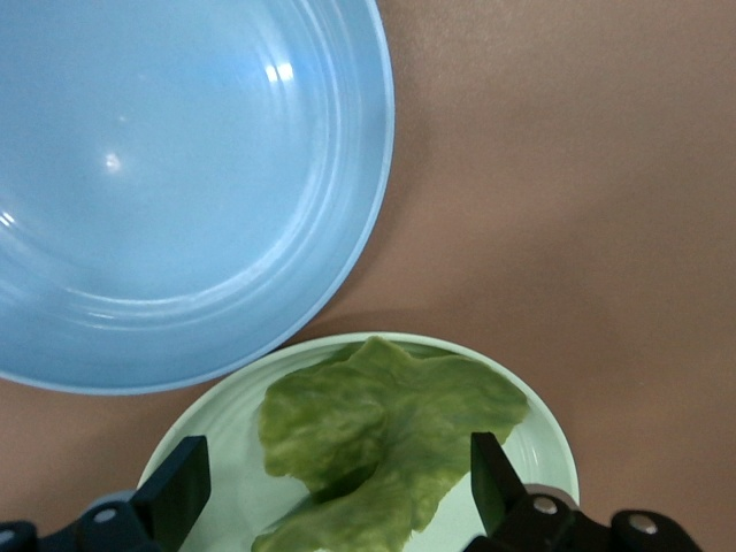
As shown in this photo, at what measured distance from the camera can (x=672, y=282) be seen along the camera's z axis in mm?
212

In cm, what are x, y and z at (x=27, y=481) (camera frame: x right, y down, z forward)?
(-15.5, 9.2, 19.9)

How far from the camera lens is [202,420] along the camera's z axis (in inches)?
7.20

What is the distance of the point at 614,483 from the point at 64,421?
0.272m

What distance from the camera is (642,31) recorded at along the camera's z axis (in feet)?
0.601

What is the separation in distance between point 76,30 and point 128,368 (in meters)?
0.124

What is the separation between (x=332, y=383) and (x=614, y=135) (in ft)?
0.536

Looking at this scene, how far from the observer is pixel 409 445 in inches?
7.96

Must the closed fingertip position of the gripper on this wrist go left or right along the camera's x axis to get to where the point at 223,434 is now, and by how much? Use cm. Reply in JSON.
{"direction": "left", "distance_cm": 5.3}

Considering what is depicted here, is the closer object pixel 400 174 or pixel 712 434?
pixel 400 174

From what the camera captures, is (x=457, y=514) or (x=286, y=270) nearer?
(x=286, y=270)

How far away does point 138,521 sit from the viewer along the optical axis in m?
0.102

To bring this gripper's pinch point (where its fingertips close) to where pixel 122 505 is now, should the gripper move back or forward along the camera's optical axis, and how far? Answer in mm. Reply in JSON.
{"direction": "back", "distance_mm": 57}

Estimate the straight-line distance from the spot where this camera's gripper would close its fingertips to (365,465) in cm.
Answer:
4.8

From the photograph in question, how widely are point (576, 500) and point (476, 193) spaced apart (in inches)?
5.83

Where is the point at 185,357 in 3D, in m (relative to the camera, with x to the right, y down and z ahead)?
(-0.072, 0.031, 0.173)

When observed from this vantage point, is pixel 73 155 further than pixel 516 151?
No

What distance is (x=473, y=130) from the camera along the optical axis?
0.607 feet

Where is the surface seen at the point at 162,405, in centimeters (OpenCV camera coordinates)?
(-9.3, 5.7, 19.8)

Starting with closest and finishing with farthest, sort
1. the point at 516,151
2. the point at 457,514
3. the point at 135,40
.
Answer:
the point at 135,40
the point at 516,151
the point at 457,514

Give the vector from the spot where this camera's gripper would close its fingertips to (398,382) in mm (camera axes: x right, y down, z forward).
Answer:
(23, -15, 29)

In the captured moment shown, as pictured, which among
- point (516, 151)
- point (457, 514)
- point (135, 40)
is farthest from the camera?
point (457, 514)

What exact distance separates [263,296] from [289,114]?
0.071m

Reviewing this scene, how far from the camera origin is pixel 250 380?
182mm

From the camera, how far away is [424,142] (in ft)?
0.603

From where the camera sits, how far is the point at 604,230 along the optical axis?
0.662 ft

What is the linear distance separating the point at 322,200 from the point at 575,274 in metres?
0.121
